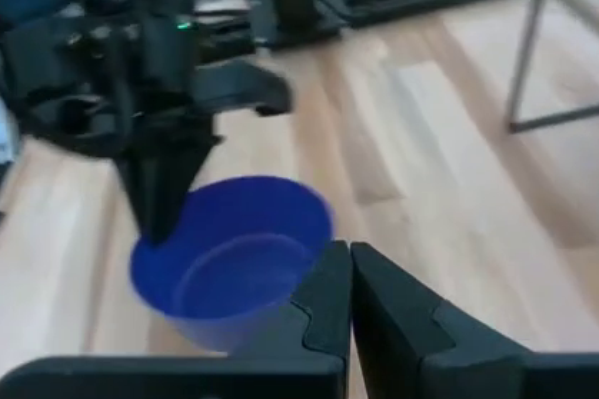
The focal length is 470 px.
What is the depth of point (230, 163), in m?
0.468
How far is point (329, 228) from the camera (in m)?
0.277
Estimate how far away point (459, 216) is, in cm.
37.4
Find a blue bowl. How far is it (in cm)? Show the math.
Pixel: (226, 269)
Edges: (166, 315), (302, 184)
Size in pixels = sqrt((302 - 166)**2 + (315 - 184)**2) = 189 px
Actual size ~ 11.4 cm
Depth = focal length * actual size / size in pixels = 470 * 11.4 / 189 = 28.3 cm
